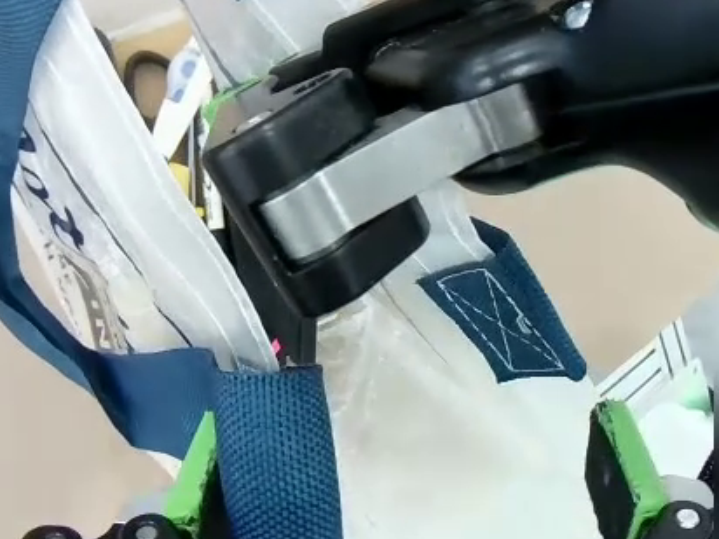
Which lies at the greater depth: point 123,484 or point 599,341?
point 599,341

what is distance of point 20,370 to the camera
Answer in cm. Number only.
34.3

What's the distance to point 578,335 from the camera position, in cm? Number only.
49.9

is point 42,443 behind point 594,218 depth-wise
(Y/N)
N

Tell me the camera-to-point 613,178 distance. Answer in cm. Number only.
50.5

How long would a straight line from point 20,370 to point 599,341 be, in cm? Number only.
44.0

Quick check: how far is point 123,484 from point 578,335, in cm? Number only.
36.5

